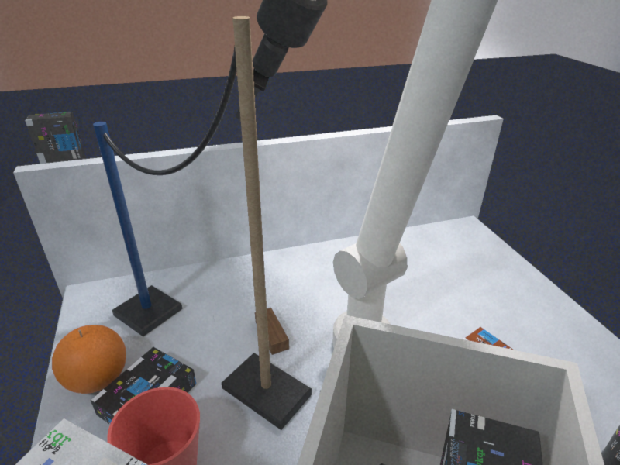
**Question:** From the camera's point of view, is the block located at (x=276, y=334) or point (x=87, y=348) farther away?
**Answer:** The block located at (x=276, y=334).

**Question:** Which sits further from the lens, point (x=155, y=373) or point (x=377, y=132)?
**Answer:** Point (x=377, y=132).

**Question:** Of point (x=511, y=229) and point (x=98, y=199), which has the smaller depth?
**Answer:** Point (x=98, y=199).

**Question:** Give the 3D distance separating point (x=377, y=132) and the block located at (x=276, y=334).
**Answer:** 367 millimetres.

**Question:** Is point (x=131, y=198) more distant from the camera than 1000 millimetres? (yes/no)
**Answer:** No.

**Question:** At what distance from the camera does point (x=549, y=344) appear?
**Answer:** 621 millimetres.

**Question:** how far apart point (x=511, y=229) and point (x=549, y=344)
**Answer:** 1630 millimetres.

